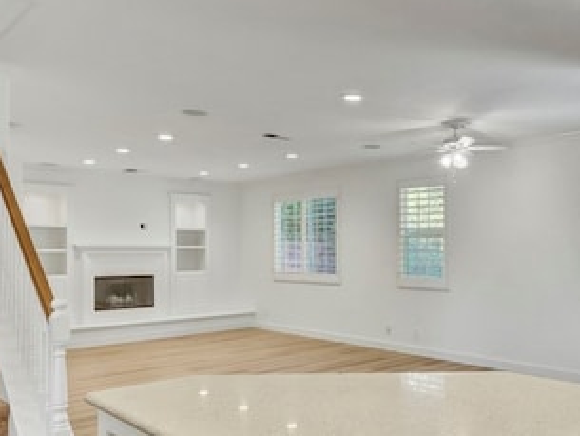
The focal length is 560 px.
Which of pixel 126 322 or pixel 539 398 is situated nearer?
pixel 539 398

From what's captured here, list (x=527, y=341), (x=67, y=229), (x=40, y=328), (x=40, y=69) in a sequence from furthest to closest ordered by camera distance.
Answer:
1. (x=67, y=229)
2. (x=527, y=341)
3. (x=40, y=69)
4. (x=40, y=328)

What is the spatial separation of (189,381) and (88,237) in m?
7.08

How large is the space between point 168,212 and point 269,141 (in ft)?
12.2

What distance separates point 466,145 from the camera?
4905 mm

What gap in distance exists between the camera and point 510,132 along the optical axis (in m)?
5.46

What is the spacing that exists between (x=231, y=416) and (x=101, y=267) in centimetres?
753

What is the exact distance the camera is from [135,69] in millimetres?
4109

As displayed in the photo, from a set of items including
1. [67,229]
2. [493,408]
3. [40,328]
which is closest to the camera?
[493,408]

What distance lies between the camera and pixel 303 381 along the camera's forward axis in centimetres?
223

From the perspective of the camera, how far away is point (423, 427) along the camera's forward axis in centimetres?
157

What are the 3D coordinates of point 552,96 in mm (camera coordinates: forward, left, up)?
(4079, -2000, 936)

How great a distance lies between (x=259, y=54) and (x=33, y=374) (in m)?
2.21

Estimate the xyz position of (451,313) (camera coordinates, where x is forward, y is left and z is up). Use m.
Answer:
(6.52, -1.95, -1.15)

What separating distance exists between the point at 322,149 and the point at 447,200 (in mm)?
1614

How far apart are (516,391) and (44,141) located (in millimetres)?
6099

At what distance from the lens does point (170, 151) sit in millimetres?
7237

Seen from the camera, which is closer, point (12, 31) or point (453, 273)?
point (12, 31)

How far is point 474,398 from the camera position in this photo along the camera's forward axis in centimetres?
184

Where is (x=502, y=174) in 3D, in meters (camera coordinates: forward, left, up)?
(6.01, -2.38, 0.49)

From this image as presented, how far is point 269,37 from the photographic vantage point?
336 centimetres

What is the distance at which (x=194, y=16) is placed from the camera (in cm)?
315

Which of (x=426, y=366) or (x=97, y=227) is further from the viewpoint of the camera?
(x=97, y=227)
